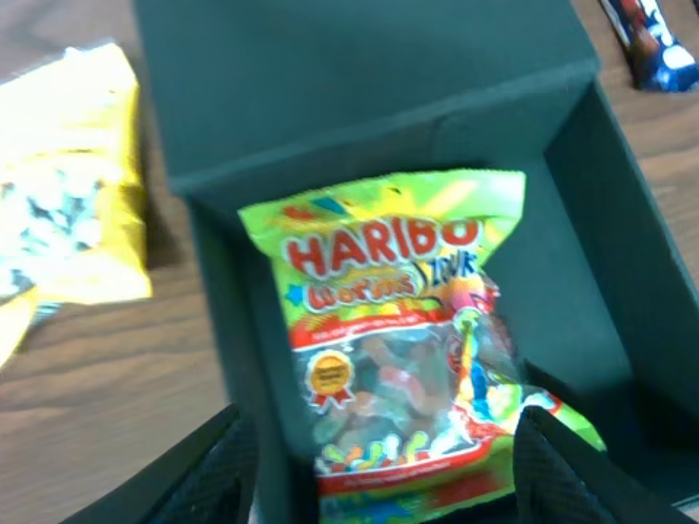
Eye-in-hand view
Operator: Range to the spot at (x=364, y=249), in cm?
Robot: 24.4 centimetres.
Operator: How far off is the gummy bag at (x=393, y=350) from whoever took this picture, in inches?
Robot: 9.4 inches.
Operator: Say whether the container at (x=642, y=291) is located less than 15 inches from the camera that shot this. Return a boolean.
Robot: True
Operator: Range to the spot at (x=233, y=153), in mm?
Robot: 208 millimetres.
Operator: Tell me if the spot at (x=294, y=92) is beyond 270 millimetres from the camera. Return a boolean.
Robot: False
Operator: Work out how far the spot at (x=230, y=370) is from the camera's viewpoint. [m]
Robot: 0.198 metres.
